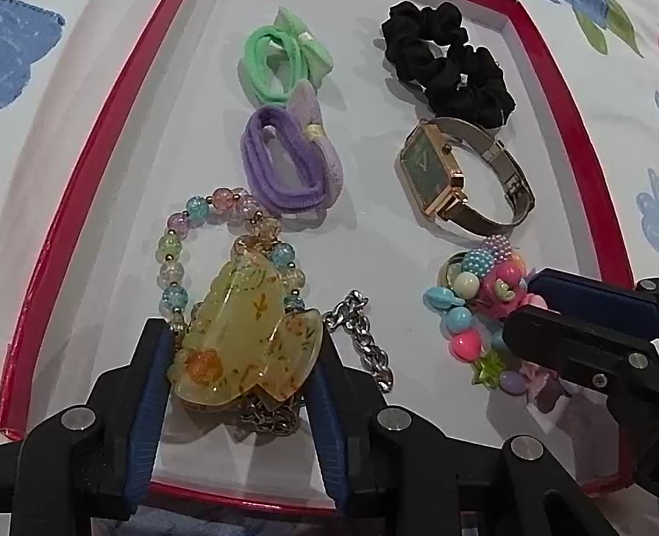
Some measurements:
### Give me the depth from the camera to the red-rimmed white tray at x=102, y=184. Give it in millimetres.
138

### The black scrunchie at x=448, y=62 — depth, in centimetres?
19.7

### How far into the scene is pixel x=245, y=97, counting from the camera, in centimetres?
18.0

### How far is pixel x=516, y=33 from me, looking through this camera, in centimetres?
25.7

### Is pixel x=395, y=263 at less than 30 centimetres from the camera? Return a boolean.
true

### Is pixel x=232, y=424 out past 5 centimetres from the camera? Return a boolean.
true

